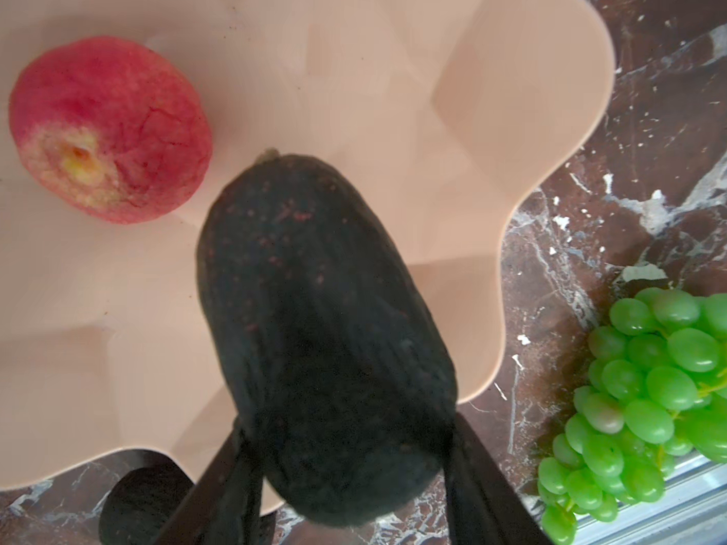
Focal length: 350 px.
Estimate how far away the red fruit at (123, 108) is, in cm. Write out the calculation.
Physical size ≈ 5.3 cm
Endpoints: (66, 201), (157, 54)
Apparent size = √((157 - 66)² + (201 - 54)²) = 173 px
Distance from the camera = focal length · physical size / apparent size = 350 · 5.3 / 173 = 10.7 cm
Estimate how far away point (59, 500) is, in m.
0.217
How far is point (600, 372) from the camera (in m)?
0.195
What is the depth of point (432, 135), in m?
0.134
